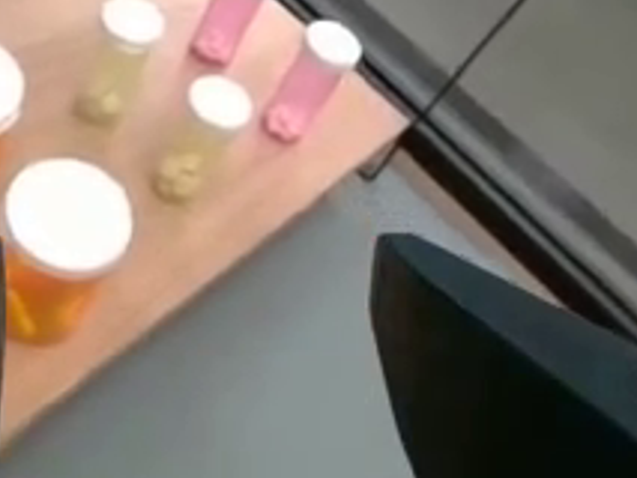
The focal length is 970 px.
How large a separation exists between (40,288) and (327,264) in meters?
0.20

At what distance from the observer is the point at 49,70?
0.44 meters

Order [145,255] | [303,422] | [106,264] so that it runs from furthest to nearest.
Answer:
[303,422] > [145,255] > [106,264]

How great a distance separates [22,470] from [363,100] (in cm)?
25.4

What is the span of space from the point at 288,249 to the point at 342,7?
1.55 m

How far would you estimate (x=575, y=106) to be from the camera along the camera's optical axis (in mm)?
2089

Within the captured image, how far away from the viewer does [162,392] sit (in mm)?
434

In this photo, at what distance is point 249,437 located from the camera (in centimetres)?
44.1

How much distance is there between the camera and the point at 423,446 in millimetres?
100

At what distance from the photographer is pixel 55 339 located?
1.220 feet

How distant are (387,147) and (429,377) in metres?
0.47

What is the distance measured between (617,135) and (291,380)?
1.75 m

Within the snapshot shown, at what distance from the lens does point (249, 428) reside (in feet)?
1.45

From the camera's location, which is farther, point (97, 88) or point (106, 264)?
point (97, 88)

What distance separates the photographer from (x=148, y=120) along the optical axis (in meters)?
0.45

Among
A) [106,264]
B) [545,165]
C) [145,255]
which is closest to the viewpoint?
[106,264]

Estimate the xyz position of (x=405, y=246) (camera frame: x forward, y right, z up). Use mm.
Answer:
(105, 8, -1)

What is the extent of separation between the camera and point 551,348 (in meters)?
0.08

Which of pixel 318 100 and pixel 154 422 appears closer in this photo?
pixel 154 422

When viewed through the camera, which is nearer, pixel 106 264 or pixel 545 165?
pixel 106 264

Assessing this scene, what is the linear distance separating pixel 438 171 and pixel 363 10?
1496mm

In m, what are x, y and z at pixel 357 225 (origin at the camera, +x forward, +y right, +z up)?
(0.532, 0.018, 0.008)

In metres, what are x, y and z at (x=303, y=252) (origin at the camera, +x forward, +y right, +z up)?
(0.507, -0.009, -0.006)
